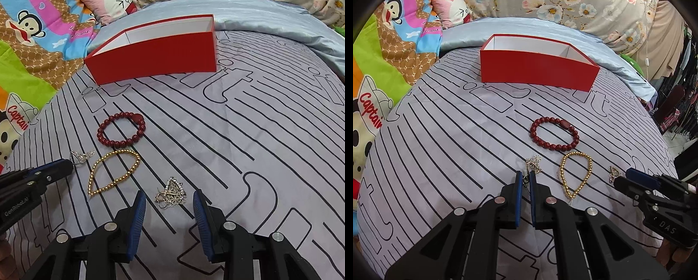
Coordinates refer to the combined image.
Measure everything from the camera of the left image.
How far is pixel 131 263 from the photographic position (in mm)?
99

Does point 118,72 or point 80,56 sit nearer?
point 118,72

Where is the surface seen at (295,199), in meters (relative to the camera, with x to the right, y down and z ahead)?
(0.103, 0.047, 0.101)

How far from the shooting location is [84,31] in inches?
21.06

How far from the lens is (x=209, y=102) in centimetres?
19.0

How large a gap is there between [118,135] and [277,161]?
17.4cm

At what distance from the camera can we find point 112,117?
20.9 centimetres

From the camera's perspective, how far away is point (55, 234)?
0.121 m

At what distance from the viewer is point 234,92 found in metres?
0.193

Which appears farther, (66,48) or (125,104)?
(66,48)

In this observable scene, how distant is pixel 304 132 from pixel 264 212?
0.334ft

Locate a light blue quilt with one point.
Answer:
(287, 21)

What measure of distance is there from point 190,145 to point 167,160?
0.026m

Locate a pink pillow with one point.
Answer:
(112, 0)

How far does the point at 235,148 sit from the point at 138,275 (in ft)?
0.455

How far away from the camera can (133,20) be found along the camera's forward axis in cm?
56.7

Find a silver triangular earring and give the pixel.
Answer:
(171, 194)

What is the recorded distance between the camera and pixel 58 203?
147 millimetres

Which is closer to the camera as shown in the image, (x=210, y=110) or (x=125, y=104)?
(x=210, y=110)

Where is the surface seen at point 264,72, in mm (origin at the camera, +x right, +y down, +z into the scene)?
(141, -107, 211)
